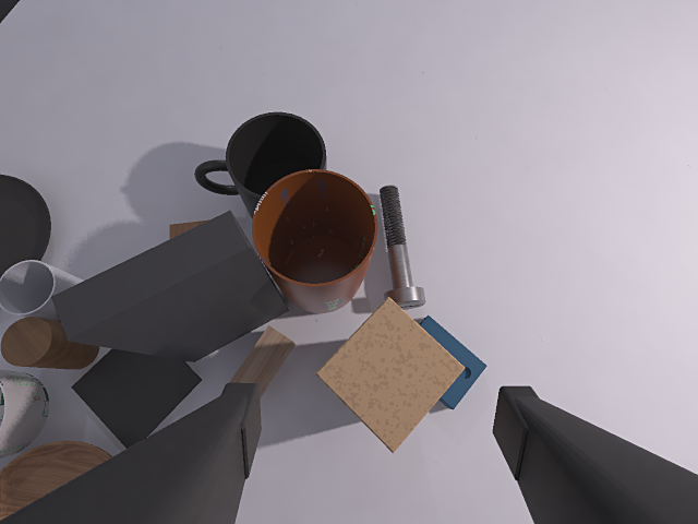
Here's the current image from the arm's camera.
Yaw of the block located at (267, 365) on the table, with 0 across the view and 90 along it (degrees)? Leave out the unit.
58
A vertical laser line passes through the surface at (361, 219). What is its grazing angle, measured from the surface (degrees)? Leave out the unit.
1
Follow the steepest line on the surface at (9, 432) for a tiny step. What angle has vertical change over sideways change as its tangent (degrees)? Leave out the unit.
87
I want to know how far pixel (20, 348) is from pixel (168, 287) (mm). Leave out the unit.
200
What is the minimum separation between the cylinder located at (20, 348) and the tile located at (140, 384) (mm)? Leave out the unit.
6
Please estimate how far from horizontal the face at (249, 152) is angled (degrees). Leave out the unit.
90
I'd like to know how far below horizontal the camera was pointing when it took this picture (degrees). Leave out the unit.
73
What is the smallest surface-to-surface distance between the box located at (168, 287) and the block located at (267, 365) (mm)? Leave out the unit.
9
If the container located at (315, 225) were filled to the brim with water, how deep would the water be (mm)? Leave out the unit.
124
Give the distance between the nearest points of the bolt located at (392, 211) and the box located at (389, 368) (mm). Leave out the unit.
33
